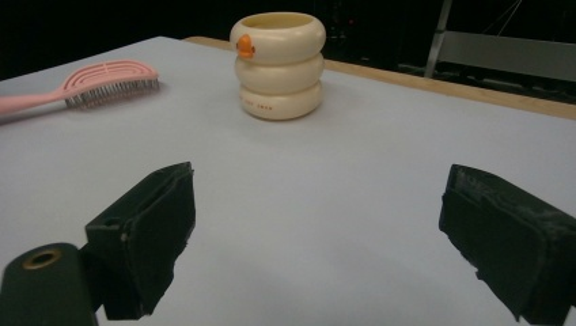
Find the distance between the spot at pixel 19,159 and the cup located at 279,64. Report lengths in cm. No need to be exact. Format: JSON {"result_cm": 28}
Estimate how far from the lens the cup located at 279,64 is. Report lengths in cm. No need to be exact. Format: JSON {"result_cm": 30}
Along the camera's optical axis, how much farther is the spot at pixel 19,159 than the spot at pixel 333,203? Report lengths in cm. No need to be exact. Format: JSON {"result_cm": 6}
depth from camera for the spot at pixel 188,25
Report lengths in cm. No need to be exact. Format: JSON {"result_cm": 126}
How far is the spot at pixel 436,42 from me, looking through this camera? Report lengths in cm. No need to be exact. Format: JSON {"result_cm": 148}
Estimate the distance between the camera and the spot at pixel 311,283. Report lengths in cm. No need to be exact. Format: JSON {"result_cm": 18}
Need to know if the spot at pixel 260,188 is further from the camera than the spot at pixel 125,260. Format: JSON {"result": true}
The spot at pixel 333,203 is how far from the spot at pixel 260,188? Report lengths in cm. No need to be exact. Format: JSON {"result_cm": 6}
